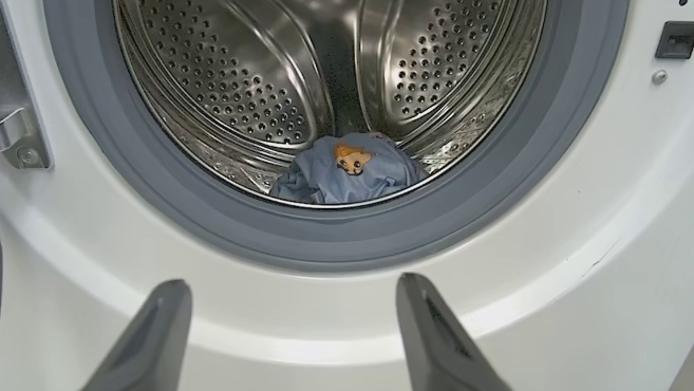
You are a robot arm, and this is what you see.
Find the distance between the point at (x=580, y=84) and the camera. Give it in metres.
Estimated at 0.317 metres.
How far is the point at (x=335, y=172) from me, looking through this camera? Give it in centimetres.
Approximately 47.8 centimetres.
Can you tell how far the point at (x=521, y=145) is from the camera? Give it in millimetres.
It's roughly 341 millimetres from the lens.
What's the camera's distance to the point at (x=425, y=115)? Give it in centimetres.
Approximately 66.2 centimetres.
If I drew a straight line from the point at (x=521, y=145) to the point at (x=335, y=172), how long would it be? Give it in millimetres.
They're about 184 millimetres apart.
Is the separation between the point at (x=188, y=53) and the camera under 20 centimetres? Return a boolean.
False
